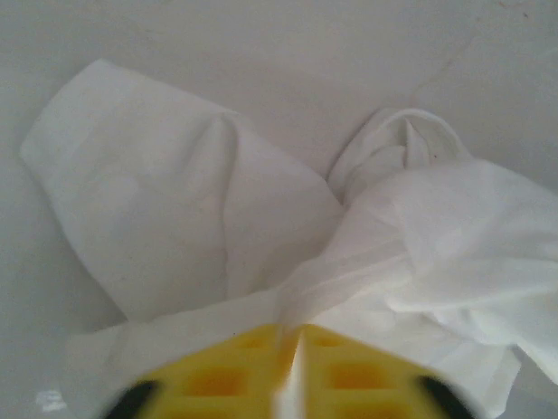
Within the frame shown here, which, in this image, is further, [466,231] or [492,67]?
[492,67]

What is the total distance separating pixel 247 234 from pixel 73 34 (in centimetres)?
13.3

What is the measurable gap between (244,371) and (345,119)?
8.31 inches

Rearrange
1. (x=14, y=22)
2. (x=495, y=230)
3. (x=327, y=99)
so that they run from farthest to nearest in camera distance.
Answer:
1. (x=327, y=99)
2. (x=495, y=230)
3. (x=14, y=22)

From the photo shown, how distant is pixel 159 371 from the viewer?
0.068m

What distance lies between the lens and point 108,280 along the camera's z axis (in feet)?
0.604

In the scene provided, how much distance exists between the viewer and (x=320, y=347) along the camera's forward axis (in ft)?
0.252

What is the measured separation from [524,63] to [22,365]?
1.528 ft

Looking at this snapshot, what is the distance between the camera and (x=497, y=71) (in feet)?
1.087

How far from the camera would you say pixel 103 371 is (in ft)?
0.572

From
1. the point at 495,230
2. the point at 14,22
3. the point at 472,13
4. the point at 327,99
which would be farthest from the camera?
the point at 472,13

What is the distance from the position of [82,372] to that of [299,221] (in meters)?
0.136

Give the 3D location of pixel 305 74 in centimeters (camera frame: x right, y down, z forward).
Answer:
(1.7, -8.9, 23.4)

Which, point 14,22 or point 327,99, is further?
point 327,99

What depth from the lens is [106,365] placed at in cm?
17.5

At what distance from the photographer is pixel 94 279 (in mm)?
182

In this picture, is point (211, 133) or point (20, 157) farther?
point (211, 133)

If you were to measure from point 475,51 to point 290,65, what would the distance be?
0.642 ft

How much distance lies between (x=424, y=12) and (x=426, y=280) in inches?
8.98

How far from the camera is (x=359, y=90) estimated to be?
255mm

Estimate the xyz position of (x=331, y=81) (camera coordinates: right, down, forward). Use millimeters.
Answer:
(36, -88, 244)

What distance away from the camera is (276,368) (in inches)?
2.70

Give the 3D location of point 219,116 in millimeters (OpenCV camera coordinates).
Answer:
(-35, -54, 207)
